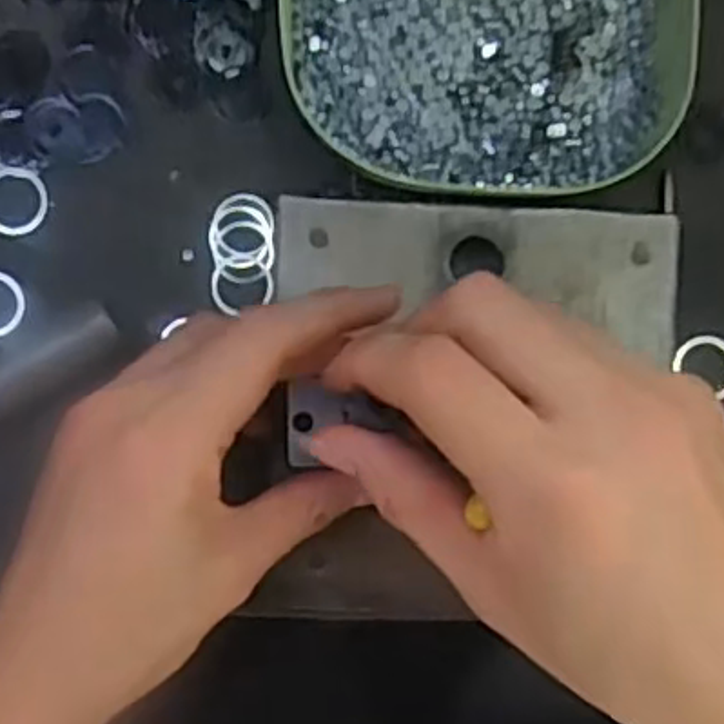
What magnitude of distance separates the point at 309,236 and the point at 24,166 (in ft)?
0.372

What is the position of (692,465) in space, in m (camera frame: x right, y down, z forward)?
(0.082, 0.026, 0.273)

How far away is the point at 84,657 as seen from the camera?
302mm

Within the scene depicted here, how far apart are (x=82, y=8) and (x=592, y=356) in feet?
0.817

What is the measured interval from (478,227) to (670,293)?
7.5cm

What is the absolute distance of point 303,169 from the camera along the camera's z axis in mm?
415

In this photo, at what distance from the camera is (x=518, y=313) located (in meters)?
0.290

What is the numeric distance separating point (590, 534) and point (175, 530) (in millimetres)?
119

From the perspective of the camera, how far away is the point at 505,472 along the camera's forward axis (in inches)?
10.41

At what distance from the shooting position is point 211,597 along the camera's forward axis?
1.065 feet

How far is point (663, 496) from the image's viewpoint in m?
0.262

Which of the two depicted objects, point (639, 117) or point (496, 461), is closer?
point (496, 461)

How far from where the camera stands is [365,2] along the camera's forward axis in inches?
16.54

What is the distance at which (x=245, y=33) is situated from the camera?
1.366 ft

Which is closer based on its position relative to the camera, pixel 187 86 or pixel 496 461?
pixel 496 461

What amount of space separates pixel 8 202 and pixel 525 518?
24.4cm

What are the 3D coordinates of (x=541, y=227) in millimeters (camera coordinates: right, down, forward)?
(65, -48, 406)

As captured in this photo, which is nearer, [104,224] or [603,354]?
[603,354]

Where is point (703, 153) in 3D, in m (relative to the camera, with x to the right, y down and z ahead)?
(0.130, -0.079, 0.436)

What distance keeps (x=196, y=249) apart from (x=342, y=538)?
0.123 m

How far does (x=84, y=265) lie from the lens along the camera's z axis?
1.327 ft
